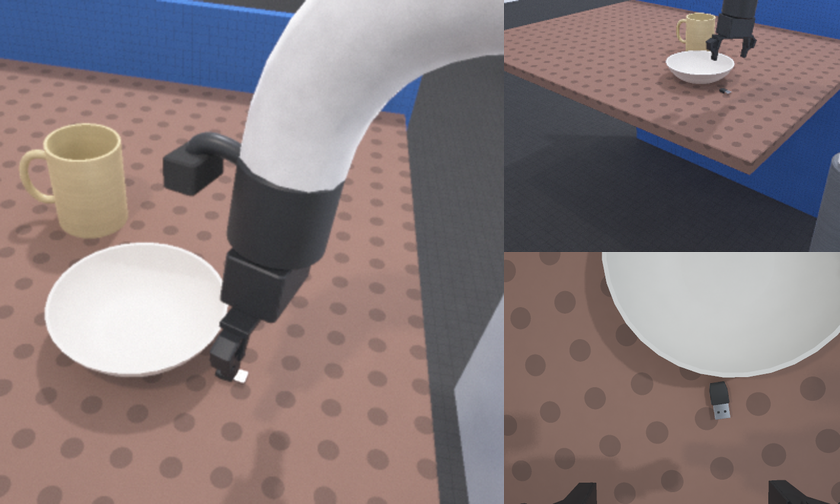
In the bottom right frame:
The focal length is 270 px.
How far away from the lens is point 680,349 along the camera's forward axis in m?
0.194

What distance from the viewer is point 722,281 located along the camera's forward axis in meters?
0.213

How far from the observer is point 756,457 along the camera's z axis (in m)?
0.222

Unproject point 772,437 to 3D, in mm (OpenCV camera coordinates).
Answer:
(81, 48, 220)

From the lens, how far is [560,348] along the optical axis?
23.1cm

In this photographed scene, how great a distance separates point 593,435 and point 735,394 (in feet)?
0.413

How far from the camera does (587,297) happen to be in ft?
0.745

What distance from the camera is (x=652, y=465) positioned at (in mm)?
230

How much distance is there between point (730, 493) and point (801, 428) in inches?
3.09

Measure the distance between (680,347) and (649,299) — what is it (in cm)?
4.6

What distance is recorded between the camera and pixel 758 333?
8.05 inches

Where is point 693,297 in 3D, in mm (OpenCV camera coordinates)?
(16, -64, 216)

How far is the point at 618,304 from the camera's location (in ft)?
0.590

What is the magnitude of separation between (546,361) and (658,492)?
0.148m

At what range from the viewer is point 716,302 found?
21.4 cm

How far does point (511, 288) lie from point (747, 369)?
0.210 meters

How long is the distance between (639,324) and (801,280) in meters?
0.124

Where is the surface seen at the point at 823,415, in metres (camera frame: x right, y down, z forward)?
(0.119, 0.029, 0.216)
